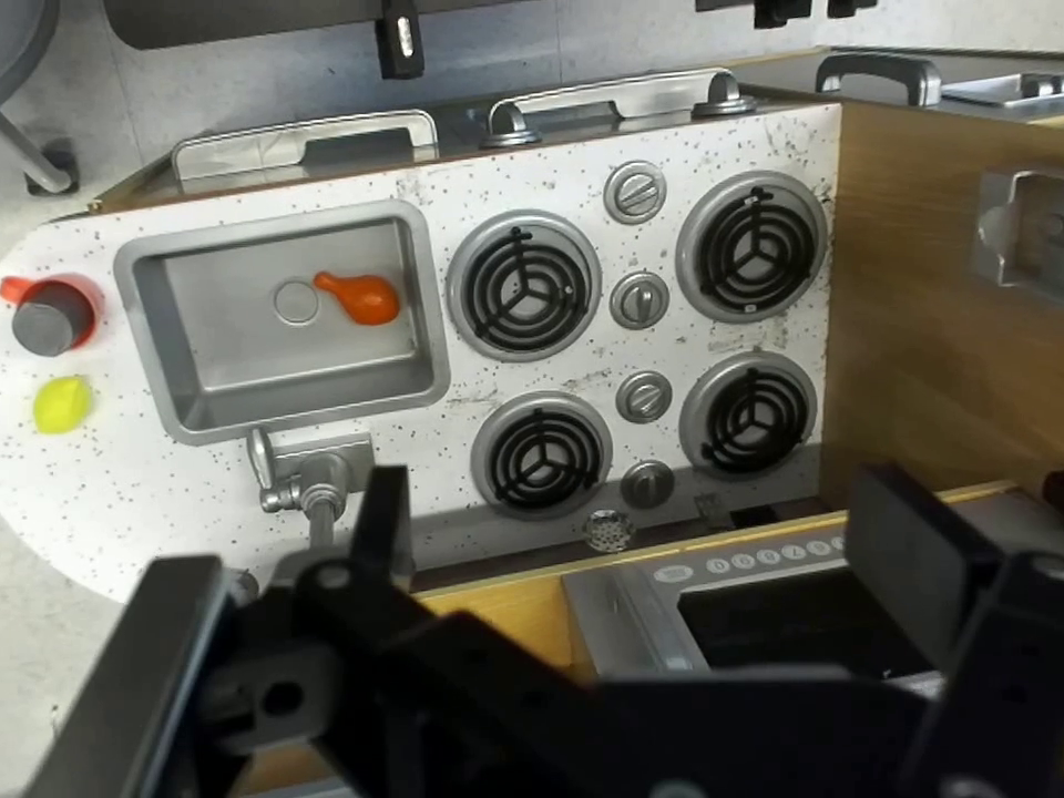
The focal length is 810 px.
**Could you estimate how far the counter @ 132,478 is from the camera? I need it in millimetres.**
About 735 mm

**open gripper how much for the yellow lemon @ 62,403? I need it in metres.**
About 0.049 m

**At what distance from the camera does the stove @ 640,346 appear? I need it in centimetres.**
About 70.6 cm

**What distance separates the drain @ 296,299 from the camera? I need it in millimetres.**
About 744 mm

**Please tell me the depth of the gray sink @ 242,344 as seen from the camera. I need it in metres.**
About 0.756 m

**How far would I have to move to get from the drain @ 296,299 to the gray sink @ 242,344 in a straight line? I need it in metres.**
About 0.068 m

